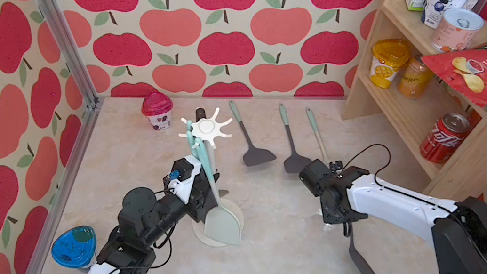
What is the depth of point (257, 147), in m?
1.095
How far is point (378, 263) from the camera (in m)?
0.866
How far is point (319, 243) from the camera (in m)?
0.908
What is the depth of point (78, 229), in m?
0.815
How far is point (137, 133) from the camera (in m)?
1.145
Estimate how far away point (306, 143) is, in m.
1.108
